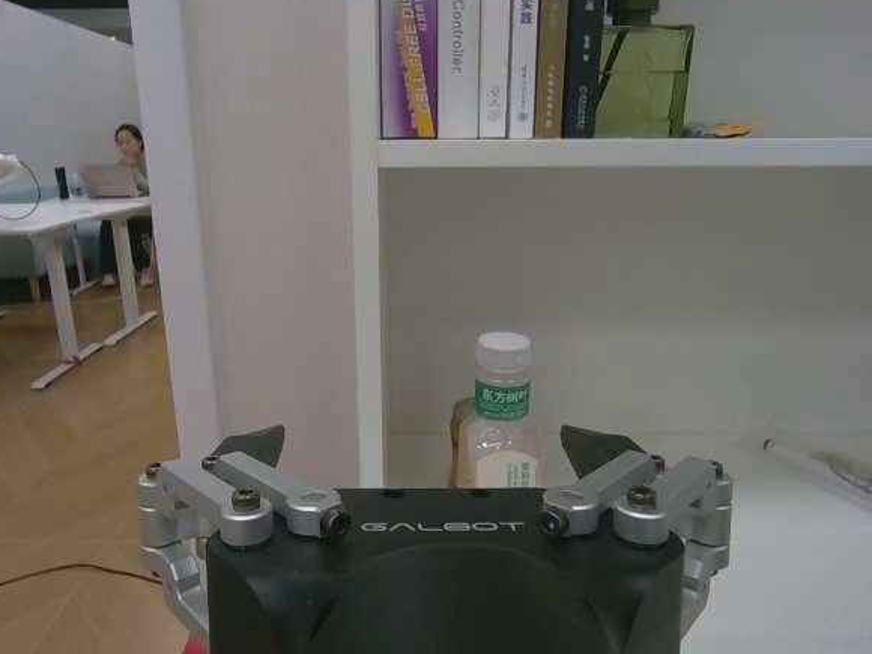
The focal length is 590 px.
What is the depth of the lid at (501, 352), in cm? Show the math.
Physical span ≈ 3.8 cm
Opposite edges: (477, 352), (529, 352)
Span in the image = 529 − 477 = 52 px
Distance from the camera = focal length × physical span / span in the image = 590 × 3.8 / 52 = 43.1 cm
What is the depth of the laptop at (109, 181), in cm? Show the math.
Physical span ≈ 34.4 cm
Opposite edges: (83, 181), (134, 181)
Span in the image = 134 − 83 = 51 px
Distance from the camera = focal length × physical span / span in the image = 590 × 34.4 / 51 = 398.0 cm
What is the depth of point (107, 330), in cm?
337.9
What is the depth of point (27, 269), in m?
3.826
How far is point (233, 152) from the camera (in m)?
0.644
